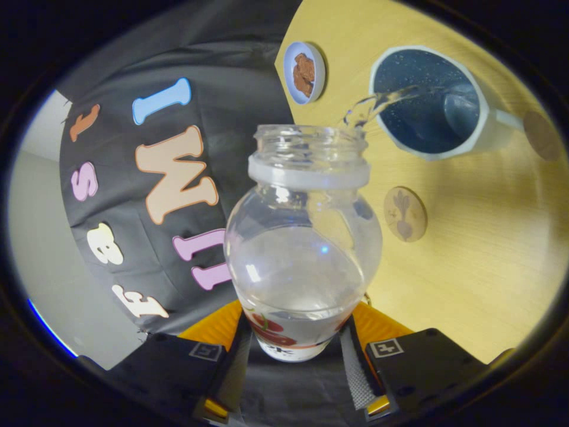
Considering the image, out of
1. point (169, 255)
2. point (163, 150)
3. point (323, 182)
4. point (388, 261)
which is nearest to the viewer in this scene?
point (323, 182)

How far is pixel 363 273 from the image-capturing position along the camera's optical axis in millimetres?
69

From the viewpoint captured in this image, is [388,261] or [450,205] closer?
[450,205]

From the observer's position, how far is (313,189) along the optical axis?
62 millimetres

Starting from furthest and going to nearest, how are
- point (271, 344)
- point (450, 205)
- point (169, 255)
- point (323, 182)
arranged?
point (169, 255), point (450, 205), point (271, 344), point (323, 182)

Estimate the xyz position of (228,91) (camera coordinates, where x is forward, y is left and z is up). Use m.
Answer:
(0.590, 0.228, 0.547)

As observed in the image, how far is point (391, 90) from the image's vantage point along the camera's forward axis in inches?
3.42

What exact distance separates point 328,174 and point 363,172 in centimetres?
1.5

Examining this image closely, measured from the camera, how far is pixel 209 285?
788 millimetres

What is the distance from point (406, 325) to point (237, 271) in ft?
1.21

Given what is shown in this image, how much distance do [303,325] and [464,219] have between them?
17.9 cm

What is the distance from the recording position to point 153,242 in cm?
70.9

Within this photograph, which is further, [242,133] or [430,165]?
[242,133]

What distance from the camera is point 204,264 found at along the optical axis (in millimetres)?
761

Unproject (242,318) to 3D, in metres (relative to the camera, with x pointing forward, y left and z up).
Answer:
(0.104, 0.028, -0.075)

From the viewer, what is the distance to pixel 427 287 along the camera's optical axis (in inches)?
7.69

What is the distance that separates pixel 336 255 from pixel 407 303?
304mm

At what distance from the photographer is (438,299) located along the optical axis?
0.17m

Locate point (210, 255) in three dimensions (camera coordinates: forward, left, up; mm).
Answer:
(756, 311, -199)

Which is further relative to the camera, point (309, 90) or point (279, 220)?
point (309, 90)

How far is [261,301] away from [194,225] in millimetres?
734

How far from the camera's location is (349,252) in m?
0.07

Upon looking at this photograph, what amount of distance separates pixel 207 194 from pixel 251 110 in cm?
40.3
